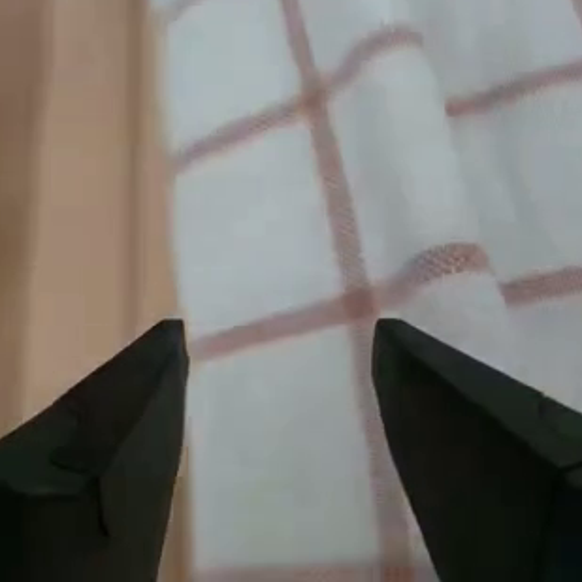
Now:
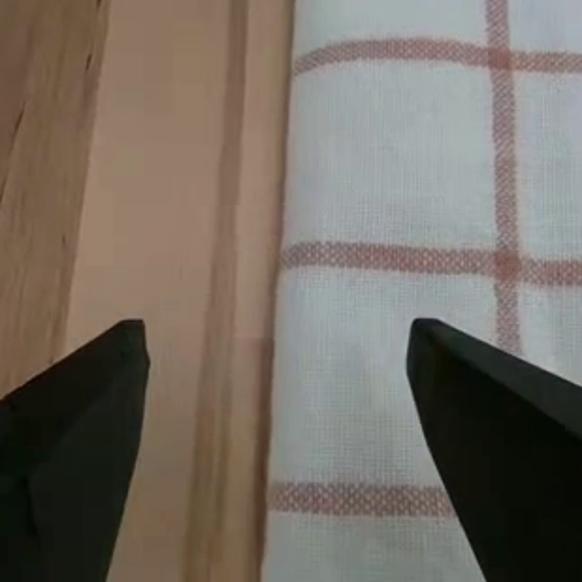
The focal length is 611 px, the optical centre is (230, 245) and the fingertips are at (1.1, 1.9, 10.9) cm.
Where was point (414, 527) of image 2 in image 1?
out of view
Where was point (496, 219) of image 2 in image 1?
[338, 260]
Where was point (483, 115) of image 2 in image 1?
[312, 170]
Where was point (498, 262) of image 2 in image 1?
[348, 304]
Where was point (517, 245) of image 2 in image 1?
[365, 278]
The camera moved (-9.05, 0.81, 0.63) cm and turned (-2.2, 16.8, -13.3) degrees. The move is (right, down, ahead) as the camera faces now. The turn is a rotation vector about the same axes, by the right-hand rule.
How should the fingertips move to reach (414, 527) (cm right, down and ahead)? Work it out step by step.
Same point in image 1: out of view, so can't triangulate
Depth by eye: about 14.0 cm
Right of the camera = (x - centre x) * depth / focal length = (414 - 230) * 14.0 / 611 = 4.2 cm
Down from the camera = (y - centre y) * depth / focal length = (527 - 245) * 14.0 / 611 = 6.5 cm
From the fingertips = (right, down, depth) - fingertips = (4.2, 6.5, 14.0) - (1.1, 1.9, 10.9) = (3.1, 4.6, 3.1) cm
If I closed now, would that point be between the fingertips? no
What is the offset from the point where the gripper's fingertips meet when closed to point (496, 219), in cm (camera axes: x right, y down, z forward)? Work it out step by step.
Same point in image 1: (338, 260)
Lens distortion: small
With the camera's turn undone = (338, 260) rotated by (2.2, -16.8, 13.3) degrees = (155, 240)
Parallax in x = 155 - 496 = -341 px
Pixels from centre = 155 - 230 = -75 px
Depth = (focal length * move right - pixels from centre * move ahead) / parallax = (611 * (-9.05) - (-75) * 0.63) / (-341) = (-5529.55 - (-47.25)) / (-341) = -5482.3 / (-341) = 16.1 cm
Right of the camera = (x - centre x) * depth / focal length = (496 - 230) * 16.1 / 611 = 7.0 cm
Down from the camera = (y - centre y) * depth / focal length = (219 - 245) * 16.1 / 611 = -0.7 cm
From the fingertips = (right, down, depth) - fingertips = (7.0, -0.7, 16.1) - (1.1, 1.9, 10.9) = (5.9, -2.6, 5.2) cm
If I closed now, would that point be between the fingertips? no
